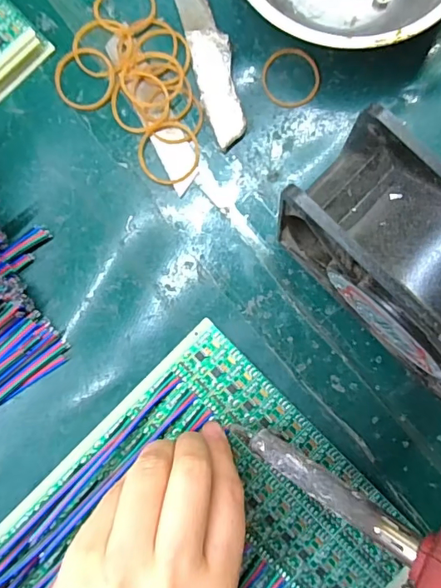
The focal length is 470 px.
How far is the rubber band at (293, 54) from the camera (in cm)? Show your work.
Edge pixels: (290, 47), (290, 109)
Physical size ≈ 3.4 cm
Apparent size = 109 − 47 = 62 px
Depth = focal length × physical size ÷ apparent size = 470 × 3.4 ÷ 62 = 25.8 cm
